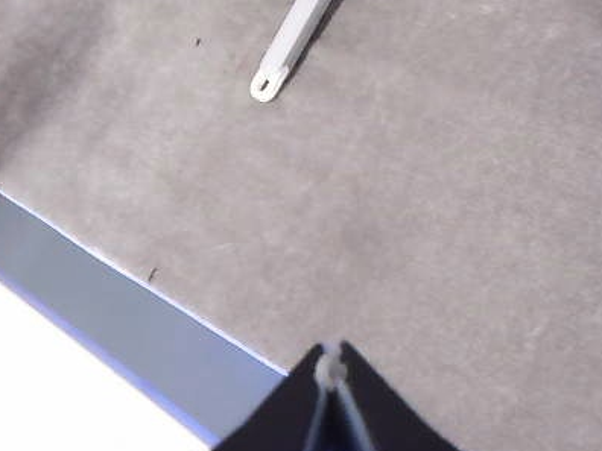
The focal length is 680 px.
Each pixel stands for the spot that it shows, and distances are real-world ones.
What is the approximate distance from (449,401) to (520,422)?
0.108ft

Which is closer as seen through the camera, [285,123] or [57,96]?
[285,123]

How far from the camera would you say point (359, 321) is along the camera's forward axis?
34.6cm

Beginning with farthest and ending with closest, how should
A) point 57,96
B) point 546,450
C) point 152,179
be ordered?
1. point 57,96
2. point 152,179
3. point 546,450

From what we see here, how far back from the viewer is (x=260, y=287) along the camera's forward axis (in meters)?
0.378

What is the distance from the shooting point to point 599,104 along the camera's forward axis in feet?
1.062

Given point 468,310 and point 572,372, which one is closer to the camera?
point 572,372

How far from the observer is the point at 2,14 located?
56.5cm

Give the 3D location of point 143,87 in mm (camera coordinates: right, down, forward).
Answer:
(-105, -93, 467)

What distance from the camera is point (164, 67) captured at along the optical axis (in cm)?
46.4

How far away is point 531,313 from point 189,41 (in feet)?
0.938

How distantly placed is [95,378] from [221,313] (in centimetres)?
9.1

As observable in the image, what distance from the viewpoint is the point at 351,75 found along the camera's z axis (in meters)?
0.394

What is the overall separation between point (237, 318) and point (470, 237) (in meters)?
0.134

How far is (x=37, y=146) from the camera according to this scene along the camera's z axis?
19.55 inches

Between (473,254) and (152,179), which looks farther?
(152,179)

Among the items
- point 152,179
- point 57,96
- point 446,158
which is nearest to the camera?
point 446,158

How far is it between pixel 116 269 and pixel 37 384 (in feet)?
0.273

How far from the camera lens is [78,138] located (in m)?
0.480

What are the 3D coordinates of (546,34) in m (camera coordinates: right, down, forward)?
(0.126, -0.098, 0.347)

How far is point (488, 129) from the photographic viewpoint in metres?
0.346

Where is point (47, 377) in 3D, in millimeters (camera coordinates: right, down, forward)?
(-154, 93, 426)

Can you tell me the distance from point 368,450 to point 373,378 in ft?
0.078
